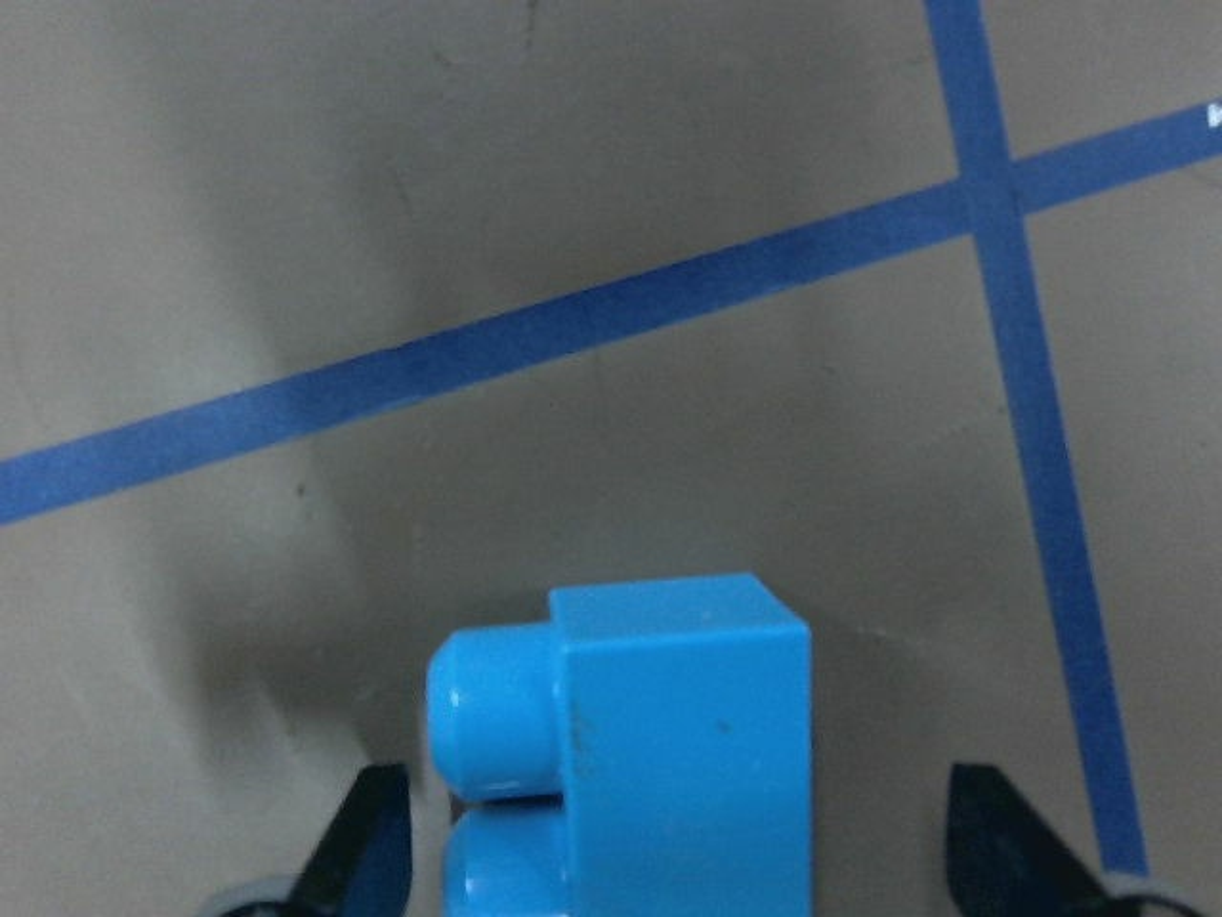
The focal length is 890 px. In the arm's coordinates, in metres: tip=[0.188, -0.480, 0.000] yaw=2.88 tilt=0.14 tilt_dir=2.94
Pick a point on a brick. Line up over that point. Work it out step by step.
Brick: at (650, 747)
Where the gripper would land: (684, 779)
Error right in the image ≈ -0.010 m
Error up in the image ≈ 0.018 m
Image right, in the arm's axes = (cos(yaw), sin(yaw)) = (cos(2.88), sin(2.88)) = (-0.966, 0.259)
Image up, in the arm's axes = (-sin(yaw), cos(yaw)) = (-0.259, -0.966)
Move = error right × image right + error up × image up = -0.010 × (-0.966, 0.259) + 0.018 × (-0.259, -0.966) = (0.005, -0.020) m
Goal = tip + move = (0.188, -0.480) + (0.005, -0.020) = (0.193, -0.500) m
Distance to move = √(0.005² + (-0.020)²) = 0.021 m
Lined up already (within 0.02 m)? 0.021 ≥ 0.02, so no
